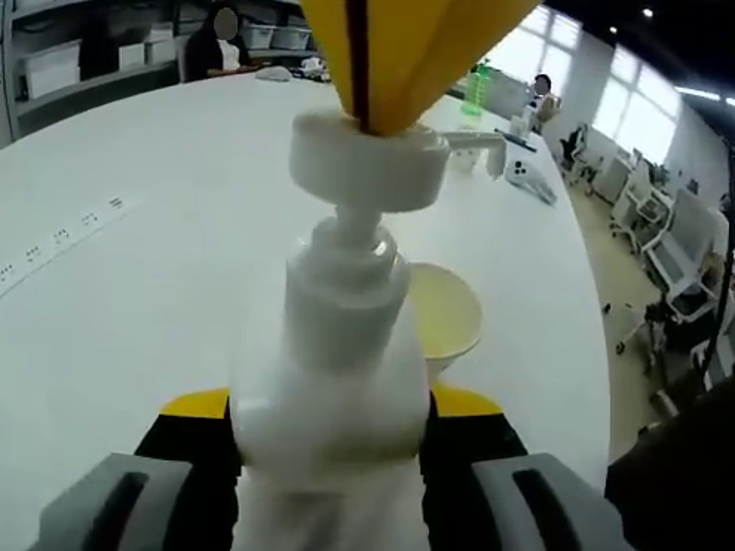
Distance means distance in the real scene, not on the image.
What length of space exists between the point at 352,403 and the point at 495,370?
0.23 metres

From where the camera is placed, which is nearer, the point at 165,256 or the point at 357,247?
the point at 357,247

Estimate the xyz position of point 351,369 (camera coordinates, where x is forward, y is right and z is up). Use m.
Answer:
(0.081, -0.004, -0.025)

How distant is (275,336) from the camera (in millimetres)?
87

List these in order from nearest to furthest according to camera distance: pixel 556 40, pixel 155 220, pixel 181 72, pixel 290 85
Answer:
pixel 155 220 < pixel 290 85 < pixel 181 72 < pixel 556 40

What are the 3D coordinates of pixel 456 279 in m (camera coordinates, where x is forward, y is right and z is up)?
(0.205, 0.060, -0.003)

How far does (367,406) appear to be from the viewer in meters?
0.08

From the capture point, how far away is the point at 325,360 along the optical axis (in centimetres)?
7.7

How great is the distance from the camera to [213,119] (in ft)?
1.87

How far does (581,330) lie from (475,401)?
33.6 cm

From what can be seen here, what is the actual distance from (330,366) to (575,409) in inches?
11.92

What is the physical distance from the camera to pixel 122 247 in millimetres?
259

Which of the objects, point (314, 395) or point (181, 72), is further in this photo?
point (181, 72)

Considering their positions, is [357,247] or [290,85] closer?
[357,247]

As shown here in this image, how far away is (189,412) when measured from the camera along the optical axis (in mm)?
83

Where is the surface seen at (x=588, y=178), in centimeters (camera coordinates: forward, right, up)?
(419.3, 382.8, 152.8)

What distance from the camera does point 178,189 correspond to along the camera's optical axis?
0.35 metres

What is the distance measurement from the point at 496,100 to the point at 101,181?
10.274 feet

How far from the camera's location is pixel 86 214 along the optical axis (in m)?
0.27

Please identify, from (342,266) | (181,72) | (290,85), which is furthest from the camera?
(181,72)

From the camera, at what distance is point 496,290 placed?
0.35 m

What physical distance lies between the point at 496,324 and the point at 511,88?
3090 mm

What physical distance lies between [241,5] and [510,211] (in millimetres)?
2961
